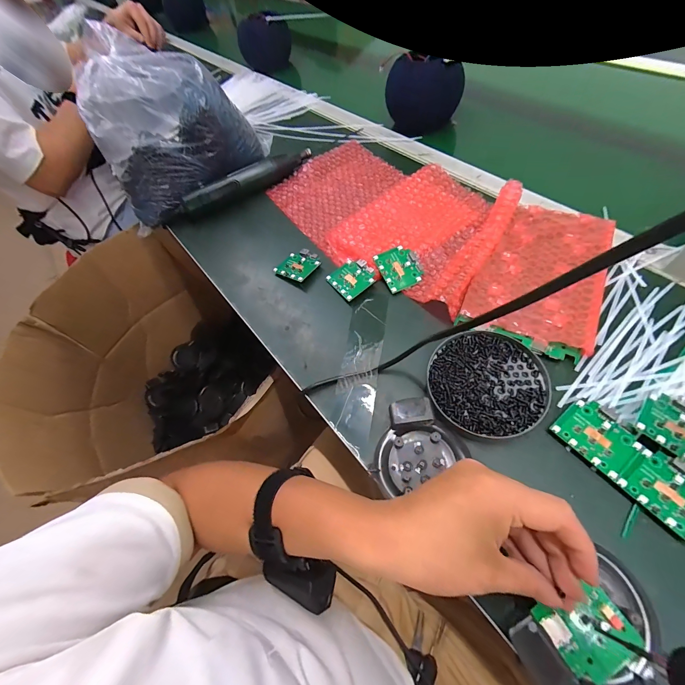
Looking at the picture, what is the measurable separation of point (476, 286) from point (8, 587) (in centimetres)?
45.4

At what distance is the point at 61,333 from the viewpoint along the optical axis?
72.2 cm

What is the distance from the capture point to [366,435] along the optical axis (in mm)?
327

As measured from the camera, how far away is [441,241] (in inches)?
16.72

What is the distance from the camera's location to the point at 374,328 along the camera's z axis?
38.3cm

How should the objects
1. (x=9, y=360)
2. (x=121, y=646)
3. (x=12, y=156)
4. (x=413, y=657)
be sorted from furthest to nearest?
(x=9, y=360) → (x=12, y=156) → (x=413, y=657) → (x=121, y=646)

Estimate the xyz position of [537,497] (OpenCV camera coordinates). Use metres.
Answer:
(0.123, 0.097, 0.196)

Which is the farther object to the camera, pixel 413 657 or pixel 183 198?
pixel 183 198

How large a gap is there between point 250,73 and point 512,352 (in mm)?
917

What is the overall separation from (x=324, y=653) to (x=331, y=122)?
2.710ft

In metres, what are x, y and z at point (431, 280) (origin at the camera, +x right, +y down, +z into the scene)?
(0.114, -0.079, 0.399)

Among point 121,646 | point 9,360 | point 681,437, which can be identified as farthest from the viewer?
point 9,360

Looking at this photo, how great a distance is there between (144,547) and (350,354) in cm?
25.2

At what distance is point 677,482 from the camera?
25.8 cm

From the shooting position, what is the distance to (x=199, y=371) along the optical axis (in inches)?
39.63

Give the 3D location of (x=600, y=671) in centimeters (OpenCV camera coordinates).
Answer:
(17.3, 22.0, 20.9)

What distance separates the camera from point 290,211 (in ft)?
1.67

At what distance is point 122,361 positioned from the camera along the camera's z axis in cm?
86.7

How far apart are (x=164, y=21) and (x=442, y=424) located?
1.89 metres

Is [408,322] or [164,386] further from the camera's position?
[164,386]

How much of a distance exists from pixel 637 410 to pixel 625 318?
4.39 inches

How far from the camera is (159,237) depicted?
78.0cm

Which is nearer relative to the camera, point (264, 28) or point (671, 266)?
point (671, 266)
